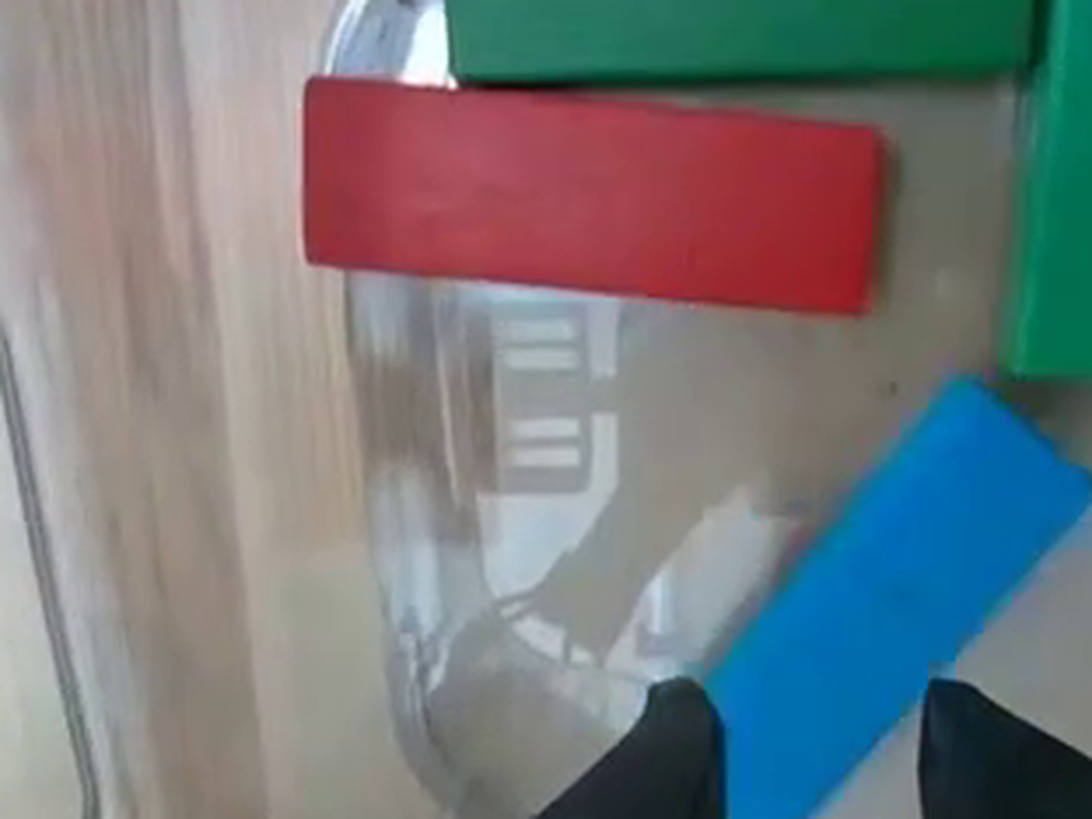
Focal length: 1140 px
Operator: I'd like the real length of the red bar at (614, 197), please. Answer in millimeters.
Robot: approx. 75 millimeters
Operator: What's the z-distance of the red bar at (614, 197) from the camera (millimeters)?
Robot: approx. 148 millimeters
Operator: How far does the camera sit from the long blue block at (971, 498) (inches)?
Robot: approx. 6 inches
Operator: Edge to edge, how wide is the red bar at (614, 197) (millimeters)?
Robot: approx. 24 millimeters
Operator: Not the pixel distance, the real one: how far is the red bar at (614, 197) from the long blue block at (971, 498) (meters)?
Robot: approx. 0.06 meters
